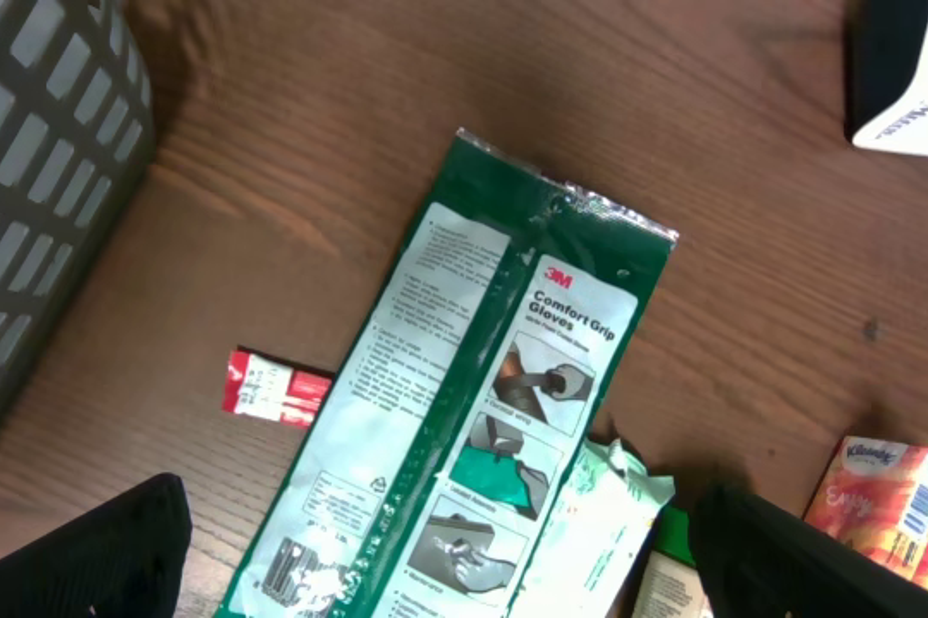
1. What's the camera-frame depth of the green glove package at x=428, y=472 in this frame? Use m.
~0.290 metres
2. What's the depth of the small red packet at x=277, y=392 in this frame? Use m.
~0.300 metres
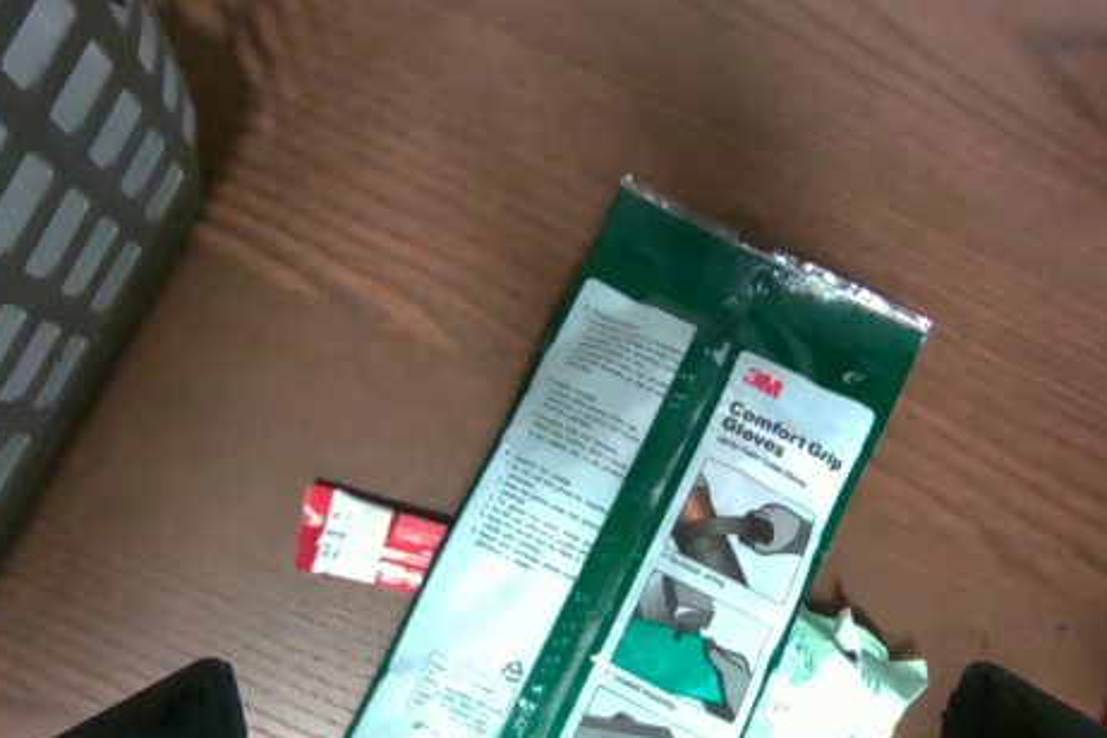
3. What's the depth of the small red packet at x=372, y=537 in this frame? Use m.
~0.304 metres
